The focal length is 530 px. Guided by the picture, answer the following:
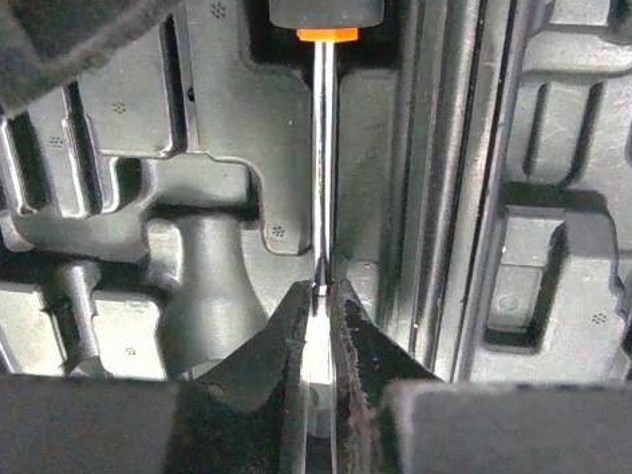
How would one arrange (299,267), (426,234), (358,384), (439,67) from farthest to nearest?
1. (299,267)
2. (426,234)
3. (439,67)
4. (358,384)

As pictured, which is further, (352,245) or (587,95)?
(352,245)

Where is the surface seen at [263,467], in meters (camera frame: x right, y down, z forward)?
(-0.005, 0.024, 0.054)

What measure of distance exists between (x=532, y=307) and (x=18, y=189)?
14.3 centimetres

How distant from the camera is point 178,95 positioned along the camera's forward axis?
128mm

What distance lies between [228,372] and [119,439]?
0.05 metres

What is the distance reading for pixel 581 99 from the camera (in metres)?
0.12

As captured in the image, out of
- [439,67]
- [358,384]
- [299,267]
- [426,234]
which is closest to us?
[358,384]

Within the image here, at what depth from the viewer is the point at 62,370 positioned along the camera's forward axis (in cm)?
17.7

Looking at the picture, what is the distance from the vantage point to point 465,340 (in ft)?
0.47

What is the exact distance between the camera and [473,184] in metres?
0.12

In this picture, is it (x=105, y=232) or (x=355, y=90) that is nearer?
(x=355, y=90)

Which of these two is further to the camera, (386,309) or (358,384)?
(386,309)

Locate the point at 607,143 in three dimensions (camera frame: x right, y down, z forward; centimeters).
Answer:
(6.8, -2.2, 12.0)

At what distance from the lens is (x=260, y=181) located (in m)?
0.13

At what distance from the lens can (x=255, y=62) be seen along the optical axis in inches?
4.65

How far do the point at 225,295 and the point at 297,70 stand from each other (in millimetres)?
76

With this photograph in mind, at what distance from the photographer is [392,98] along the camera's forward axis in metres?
0.12

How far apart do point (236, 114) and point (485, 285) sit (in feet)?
0.25

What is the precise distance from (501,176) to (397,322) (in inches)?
1.98

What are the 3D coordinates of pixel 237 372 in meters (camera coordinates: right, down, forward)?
(-0.012, 0.021, 0.082)

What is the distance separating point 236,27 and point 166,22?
17 millimetres

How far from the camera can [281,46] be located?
0.12m
